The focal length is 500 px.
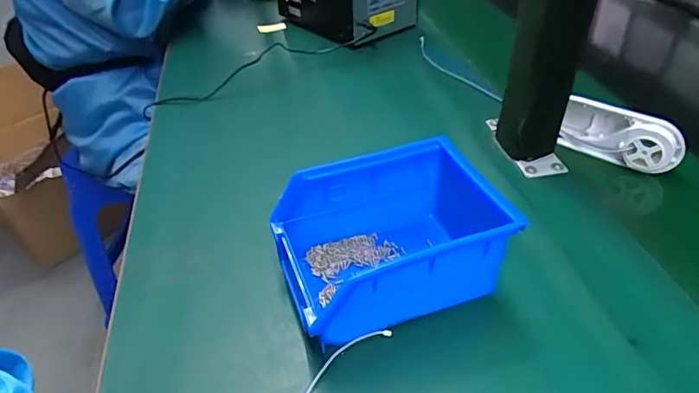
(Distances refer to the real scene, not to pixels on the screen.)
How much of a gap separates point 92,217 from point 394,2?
0.733m

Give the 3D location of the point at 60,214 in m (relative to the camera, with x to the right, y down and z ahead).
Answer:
(-0.754, 0.046, 1.297)

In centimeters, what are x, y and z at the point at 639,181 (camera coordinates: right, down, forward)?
(27.4, -1.4, 47.0)

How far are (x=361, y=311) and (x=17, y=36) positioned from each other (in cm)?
80.0

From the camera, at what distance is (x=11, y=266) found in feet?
4.841

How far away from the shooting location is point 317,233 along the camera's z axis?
372 millimetres

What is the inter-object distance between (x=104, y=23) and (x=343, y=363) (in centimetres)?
59.7

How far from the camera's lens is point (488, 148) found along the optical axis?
48.1cm

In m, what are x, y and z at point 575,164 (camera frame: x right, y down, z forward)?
(0.224, -0.031, 0.492)

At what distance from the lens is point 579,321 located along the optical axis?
1.103ft

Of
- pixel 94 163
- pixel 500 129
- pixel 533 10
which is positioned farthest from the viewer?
pixel 94 163

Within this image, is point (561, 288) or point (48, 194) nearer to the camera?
point (561, 288)

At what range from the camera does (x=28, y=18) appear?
2.417 ft

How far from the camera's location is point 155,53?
775 millimetres

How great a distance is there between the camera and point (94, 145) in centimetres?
83.5

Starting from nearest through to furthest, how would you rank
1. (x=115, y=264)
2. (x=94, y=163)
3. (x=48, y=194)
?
1. (x=94, y=163)
2. (x=115, y=264)
3. (x=48, y=194)

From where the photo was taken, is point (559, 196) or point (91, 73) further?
point (91, 73)

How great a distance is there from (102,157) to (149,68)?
0.175 meters

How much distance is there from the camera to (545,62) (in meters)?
0.415

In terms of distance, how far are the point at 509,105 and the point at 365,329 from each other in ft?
0.851

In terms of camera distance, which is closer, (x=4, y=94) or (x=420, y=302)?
(x=420, y=302)

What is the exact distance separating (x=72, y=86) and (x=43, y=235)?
0.716m

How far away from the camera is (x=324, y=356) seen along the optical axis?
305 millimetres
